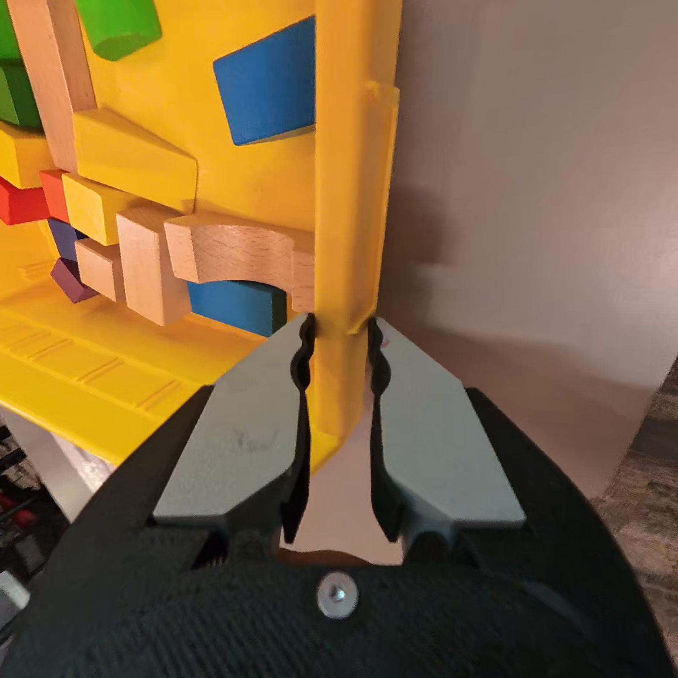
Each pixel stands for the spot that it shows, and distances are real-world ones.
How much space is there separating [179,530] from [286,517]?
21 millimetres

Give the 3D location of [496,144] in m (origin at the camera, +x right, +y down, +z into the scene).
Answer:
(0.058, -0.072, 0.131)

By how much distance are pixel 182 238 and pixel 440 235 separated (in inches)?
4.81

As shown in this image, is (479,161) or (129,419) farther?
(129,419)

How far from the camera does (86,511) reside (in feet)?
0.208

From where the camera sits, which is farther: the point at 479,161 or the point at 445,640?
the point at 479,161

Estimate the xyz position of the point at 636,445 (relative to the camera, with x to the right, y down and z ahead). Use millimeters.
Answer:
(772, 277, 893)

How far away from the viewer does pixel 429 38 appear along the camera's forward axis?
0.126 metres

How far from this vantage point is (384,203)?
0.128m

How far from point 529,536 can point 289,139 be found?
0.166 metres

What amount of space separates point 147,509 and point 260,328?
0.135 m

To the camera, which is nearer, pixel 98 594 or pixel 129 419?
pixel 98 594

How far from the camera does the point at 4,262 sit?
254mm

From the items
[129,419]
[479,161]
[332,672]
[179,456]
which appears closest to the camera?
[332,672]

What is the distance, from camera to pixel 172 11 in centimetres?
15.6

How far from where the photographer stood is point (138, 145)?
179 mm

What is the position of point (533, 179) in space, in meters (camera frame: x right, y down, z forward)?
(0.072, -0.059, 0.131)

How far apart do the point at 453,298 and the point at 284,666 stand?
14.8 centimetres

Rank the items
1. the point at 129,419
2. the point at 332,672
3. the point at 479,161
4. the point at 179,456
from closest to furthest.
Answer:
the point at 332,672 < the point at 179,456 < the point at 479,161 < the point at 129,419

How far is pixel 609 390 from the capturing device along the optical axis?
0.150 meters

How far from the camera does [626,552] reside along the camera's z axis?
1.037 m

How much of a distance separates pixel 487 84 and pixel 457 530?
0.142 meters

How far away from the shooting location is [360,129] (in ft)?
0.331
